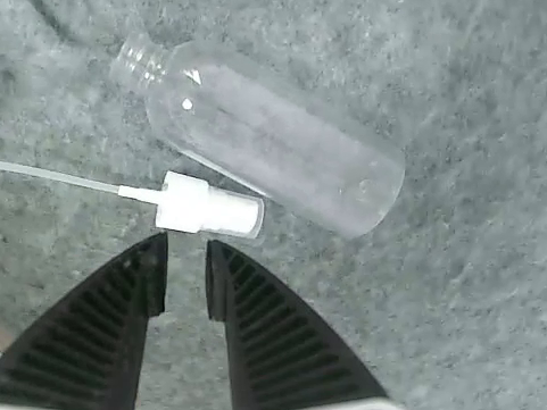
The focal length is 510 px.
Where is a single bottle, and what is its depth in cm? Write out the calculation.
Pixel: (271, 141)
Endpoints: (118, 54), (395, 200)
Apparent size = sqrt((395 - 118)^2 + (200 - 54)^2) = 313 px
Actual size: about 13.6 cm
Depth = focal length * actual size / apparent size = 510 * 13.6 / 313 = 22.2 cm
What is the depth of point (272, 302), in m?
0.109
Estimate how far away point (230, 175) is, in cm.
22.1
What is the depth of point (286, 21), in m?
0.203
